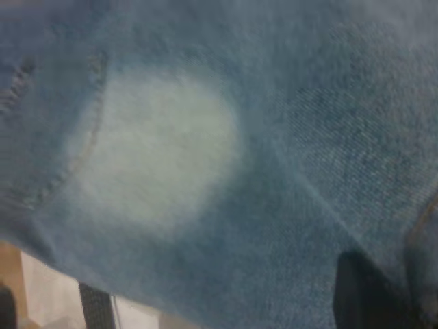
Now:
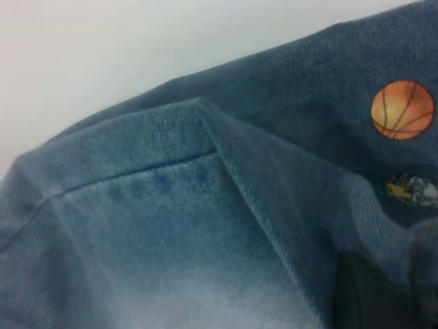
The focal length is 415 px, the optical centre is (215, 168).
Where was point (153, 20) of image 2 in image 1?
out of view
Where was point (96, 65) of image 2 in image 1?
out of view
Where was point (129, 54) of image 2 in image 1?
out of view
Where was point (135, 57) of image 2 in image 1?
out of view
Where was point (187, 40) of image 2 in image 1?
out of view
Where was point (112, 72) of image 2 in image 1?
out of view
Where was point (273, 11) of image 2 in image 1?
out of view
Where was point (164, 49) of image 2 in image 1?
out of view
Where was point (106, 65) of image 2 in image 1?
out of view
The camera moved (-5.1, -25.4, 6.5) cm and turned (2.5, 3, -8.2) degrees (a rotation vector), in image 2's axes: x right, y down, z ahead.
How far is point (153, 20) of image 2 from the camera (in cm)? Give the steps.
In image 1: out of view, so can't triangulate
Depth by eye ≈ 32.7 cm
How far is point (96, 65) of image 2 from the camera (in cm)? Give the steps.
In image 1: out of view, so can't triangulate
Depth by eye ≈ 37.3 cm
